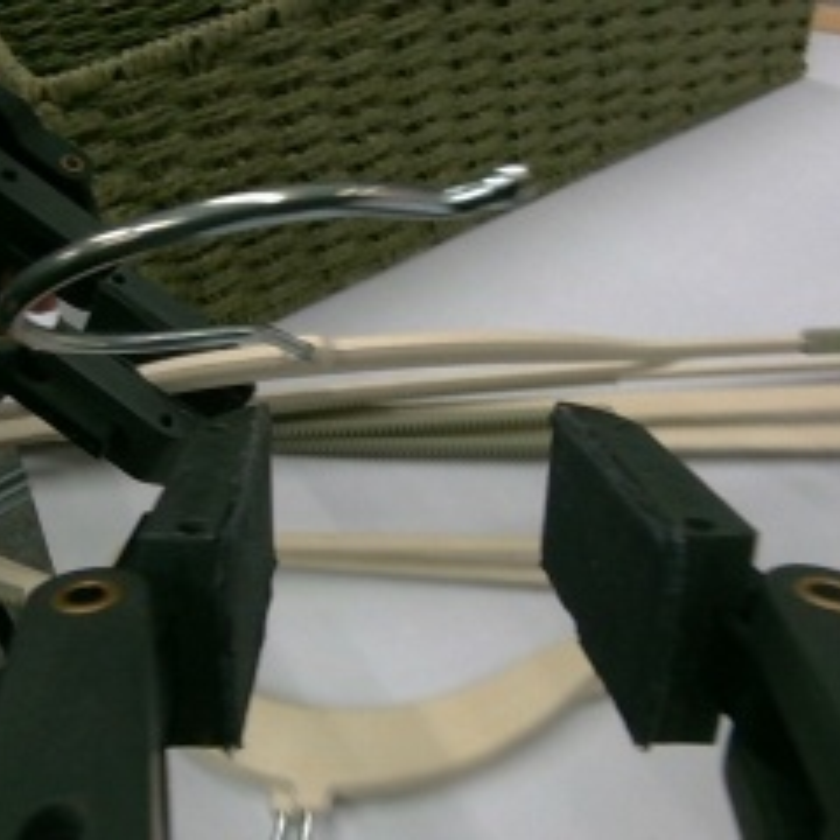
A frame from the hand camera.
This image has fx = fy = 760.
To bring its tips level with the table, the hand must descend 9.9 centimetres.
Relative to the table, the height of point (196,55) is 11.2 centimetres.
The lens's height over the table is 17.8 centimetres.
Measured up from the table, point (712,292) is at 0.0 centimetres.
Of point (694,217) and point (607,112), point (607,112) is higher.
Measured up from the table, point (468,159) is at 3.4 centimetres.
